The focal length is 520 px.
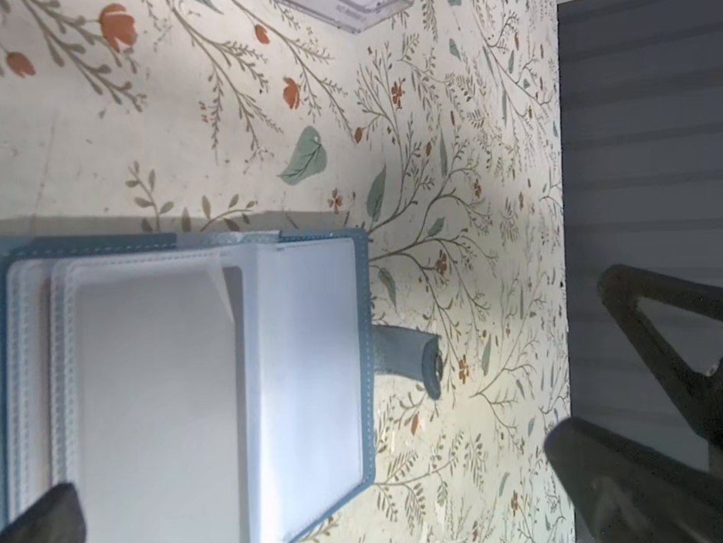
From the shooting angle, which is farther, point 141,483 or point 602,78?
point 602,78

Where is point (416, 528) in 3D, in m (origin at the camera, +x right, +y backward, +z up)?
(0.029, -0.303, -0.130)

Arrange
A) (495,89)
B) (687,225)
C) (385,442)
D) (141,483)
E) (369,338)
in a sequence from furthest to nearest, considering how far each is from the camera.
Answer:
(687,225)
(495,89)
(385,442)
(369,338)
(141,483)

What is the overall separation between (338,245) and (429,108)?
0.488 feet

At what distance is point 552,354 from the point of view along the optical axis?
0.61 m

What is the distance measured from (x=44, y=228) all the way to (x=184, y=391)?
5.4cm

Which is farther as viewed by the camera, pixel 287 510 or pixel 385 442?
pixel 385 442

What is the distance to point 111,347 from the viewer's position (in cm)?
12.6

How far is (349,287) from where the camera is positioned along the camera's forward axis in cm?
22.2

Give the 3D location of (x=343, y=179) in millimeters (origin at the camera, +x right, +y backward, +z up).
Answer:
(-9, -238, 40)

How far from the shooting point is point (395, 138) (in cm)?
28.2

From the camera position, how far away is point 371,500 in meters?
0.26

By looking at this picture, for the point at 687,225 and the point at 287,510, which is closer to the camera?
the point at 287,510

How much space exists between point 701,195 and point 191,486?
713mm

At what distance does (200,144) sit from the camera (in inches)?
6.42

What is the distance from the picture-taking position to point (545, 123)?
2.015 ft

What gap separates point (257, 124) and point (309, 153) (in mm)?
32

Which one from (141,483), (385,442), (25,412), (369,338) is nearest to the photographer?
(25,412)

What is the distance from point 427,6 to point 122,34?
23.5cm

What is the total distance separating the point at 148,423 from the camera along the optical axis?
0.14 m

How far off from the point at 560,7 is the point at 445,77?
1.735 ft

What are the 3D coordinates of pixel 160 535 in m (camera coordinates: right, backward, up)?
(-0.053, -0.142, -0.064)

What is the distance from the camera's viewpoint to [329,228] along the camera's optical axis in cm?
22.8
